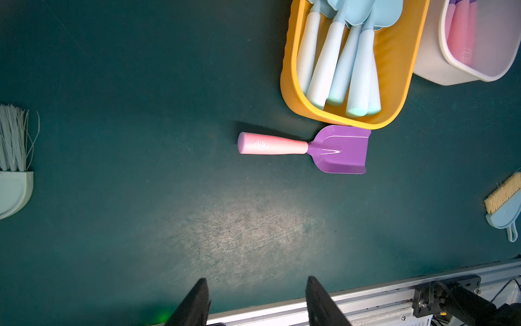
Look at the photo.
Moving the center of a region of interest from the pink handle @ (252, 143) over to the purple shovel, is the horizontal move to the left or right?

right

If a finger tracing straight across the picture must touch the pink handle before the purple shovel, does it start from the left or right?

left

